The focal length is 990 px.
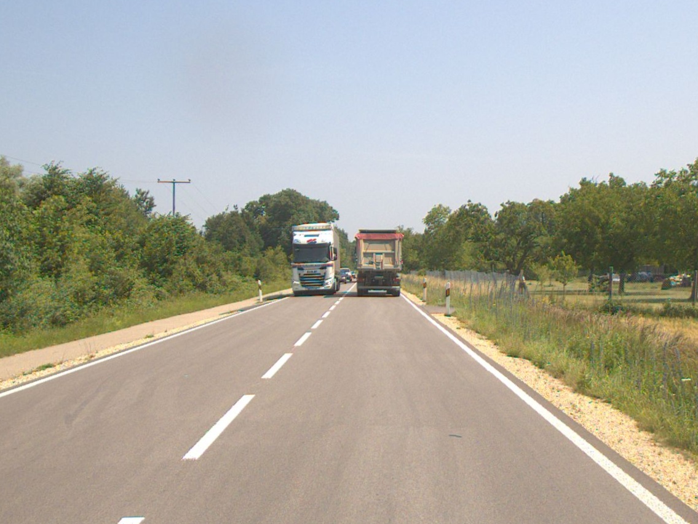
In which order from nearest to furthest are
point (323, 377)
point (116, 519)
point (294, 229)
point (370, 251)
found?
point (116, 519)
point (323, 377)
point (370, 251)
point (294, 229)

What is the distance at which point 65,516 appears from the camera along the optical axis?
630 centimetres

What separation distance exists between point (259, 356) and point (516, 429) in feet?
29.3

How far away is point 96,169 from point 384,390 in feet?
128

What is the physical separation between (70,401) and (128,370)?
11.7 ft

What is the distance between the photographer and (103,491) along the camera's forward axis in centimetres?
707

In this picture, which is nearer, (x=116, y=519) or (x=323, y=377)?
(x=116, y=519)

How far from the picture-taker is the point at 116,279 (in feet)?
125

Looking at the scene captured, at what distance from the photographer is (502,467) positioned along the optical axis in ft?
25.4

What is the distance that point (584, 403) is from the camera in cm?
1223

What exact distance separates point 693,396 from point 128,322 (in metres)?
25.9

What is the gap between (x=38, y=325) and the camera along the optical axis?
94.9ft

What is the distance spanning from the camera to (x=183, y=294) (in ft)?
174

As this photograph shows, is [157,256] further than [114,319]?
Yes

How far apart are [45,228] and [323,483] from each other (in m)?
26.0

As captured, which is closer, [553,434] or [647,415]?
[553,434]

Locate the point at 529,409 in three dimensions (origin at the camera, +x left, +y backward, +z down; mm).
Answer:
(-1982, -10839, 1547)

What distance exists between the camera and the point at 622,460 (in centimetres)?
804

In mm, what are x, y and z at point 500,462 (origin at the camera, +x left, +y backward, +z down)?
(-1239, -8037, 1555)

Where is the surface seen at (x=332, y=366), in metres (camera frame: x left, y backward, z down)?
(0.26, -15.79, 1.59)

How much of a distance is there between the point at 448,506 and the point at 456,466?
1.31 metres

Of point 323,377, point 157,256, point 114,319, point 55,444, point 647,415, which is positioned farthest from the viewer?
point 157,256

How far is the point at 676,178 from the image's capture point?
63006 mm
